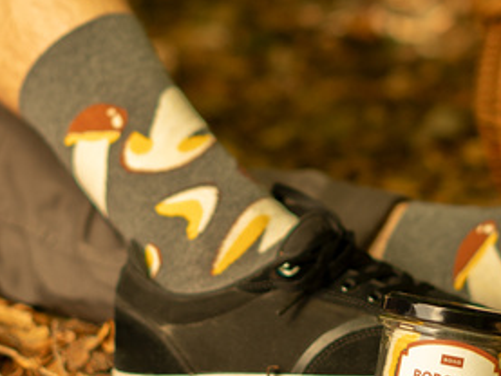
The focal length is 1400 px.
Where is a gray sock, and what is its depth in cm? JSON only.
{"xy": [151, 156], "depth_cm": 86.3}
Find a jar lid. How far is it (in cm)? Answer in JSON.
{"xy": [460, 315], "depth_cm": 68.6}
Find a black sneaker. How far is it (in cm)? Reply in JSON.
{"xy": [302, 333], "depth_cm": 79.5}
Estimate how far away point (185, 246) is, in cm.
83.8
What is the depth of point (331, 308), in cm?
80.0
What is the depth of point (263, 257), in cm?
81.7
